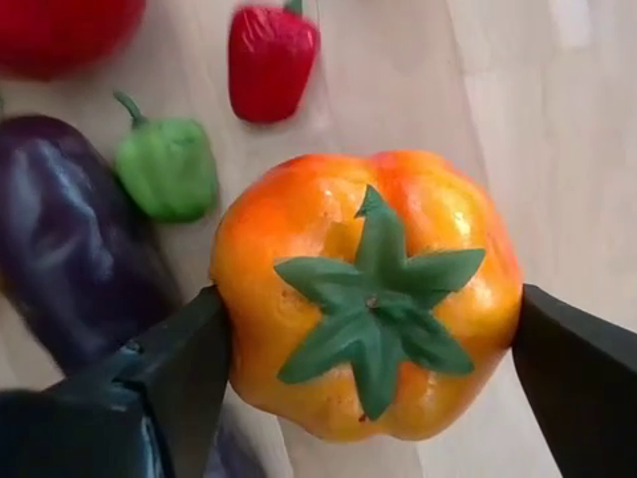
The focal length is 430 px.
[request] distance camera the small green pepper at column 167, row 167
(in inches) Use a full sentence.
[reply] The small green pepper at column 167, row 167 has a depth from the camera of 5 in.
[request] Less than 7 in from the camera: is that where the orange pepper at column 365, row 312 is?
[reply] Yes.
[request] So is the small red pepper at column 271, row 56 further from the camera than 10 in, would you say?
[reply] No.
